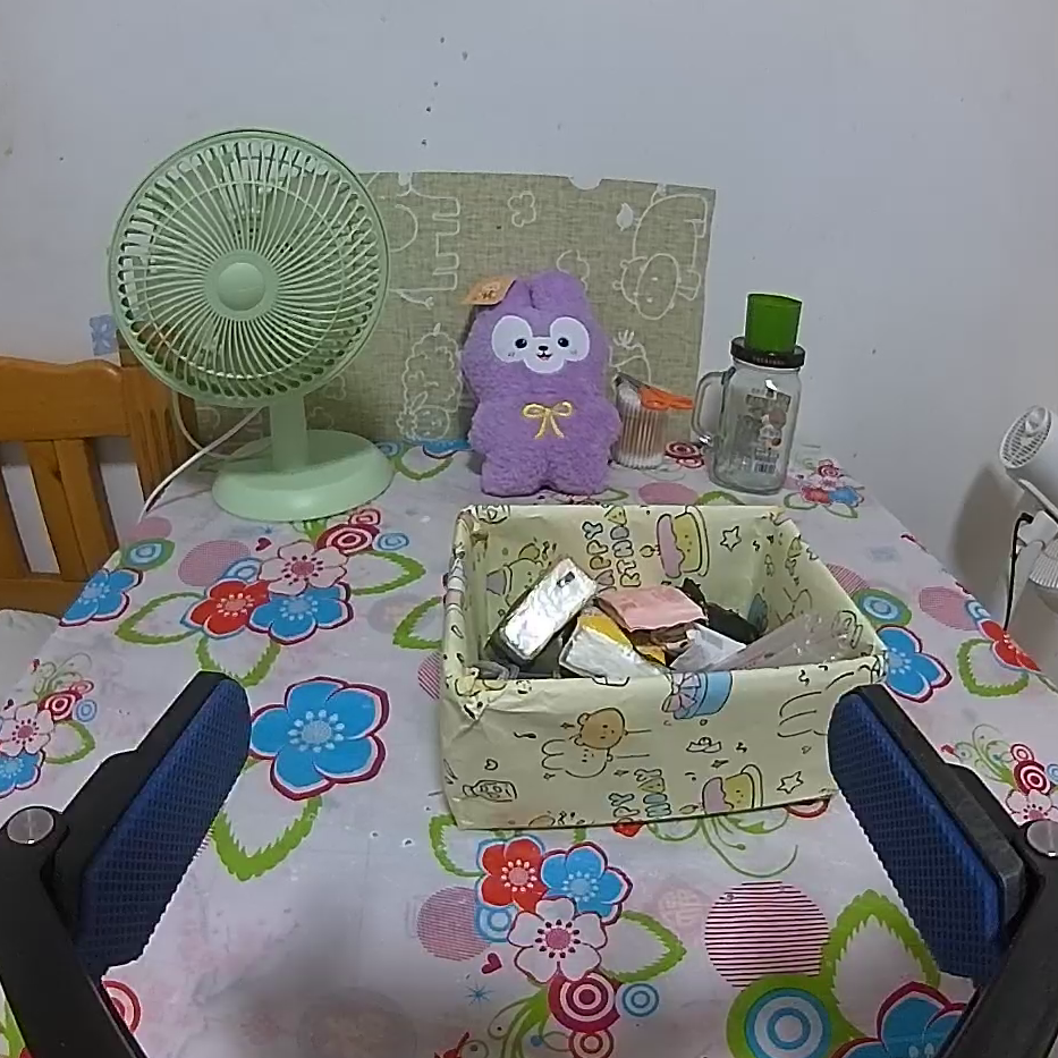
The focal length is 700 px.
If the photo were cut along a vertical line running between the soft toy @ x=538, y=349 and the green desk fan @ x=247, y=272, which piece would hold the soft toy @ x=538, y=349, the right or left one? Right.
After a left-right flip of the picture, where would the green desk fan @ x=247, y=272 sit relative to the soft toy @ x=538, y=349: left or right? Right.
